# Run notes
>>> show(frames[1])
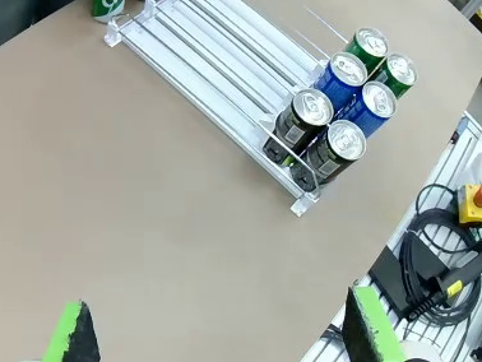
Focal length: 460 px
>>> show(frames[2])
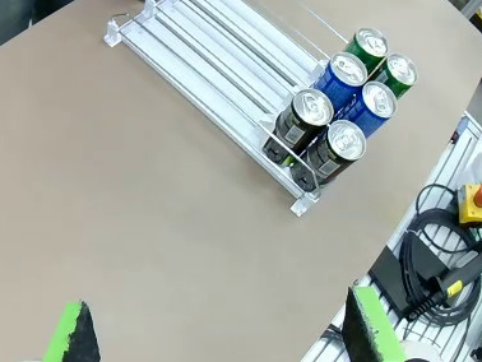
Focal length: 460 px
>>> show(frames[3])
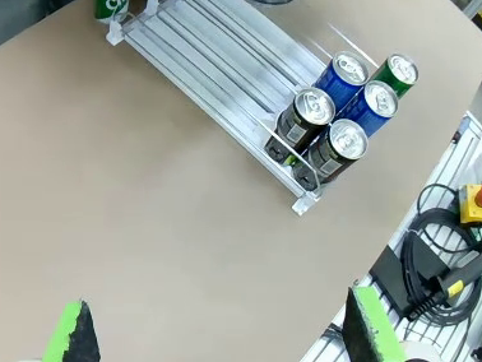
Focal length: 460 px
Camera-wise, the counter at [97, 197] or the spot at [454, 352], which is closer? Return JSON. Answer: {"estimate": "counter at [97, 197]"}
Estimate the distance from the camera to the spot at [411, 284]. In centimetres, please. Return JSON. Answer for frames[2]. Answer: {"estimate_cm": 79.3}
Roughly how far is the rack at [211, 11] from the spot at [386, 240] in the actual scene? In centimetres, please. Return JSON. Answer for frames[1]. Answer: {"estimate_cm": 44.9}
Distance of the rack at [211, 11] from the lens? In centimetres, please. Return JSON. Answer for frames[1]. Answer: {"estimate_cm": 71.1}
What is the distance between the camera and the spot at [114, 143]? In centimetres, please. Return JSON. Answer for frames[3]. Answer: {"estimate_cm": 58.2}
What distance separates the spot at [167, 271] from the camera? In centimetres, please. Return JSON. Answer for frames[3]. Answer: {"estimate_cm": 54.3}
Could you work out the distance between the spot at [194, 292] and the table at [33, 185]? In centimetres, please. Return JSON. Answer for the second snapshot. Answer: {"estimate_cm": 23.8}
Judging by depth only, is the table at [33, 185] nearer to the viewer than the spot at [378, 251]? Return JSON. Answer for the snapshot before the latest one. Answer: {"estimate": true}
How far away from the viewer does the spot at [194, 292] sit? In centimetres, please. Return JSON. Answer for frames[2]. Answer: {"estimate_cm": 54.3}
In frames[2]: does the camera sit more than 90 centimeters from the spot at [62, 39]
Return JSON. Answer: {"estimate": false}
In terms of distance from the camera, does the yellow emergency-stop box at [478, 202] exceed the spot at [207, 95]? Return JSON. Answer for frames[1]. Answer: {"estimate": true}
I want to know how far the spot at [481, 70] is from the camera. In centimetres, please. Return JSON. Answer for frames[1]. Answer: {"estimate_cm": 89.9}
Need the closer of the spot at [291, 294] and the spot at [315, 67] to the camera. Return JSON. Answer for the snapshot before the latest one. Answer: {"estimate": "spot at [291, 294]"}
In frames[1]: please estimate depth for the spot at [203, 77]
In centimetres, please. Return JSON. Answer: {"estimate_cm": 65.5}
